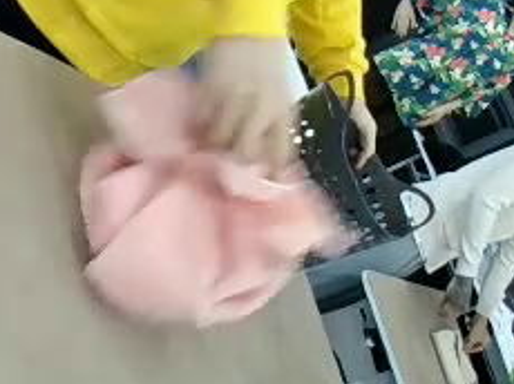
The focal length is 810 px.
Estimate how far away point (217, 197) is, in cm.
73.9
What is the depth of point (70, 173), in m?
0.80
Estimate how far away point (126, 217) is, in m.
0.75
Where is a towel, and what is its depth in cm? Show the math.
Pixel: (200, 237)
Endpoints: (107, 92), (256, 310)
Apparent span = sqrt((256 - 107)^2 + (310 - 92)^2) = 264 px
True span ≈ 26.1 cm
Distance from the camera = focal length * true span / apparent span = 810 * 26.1 / 264 = 80.1 cm
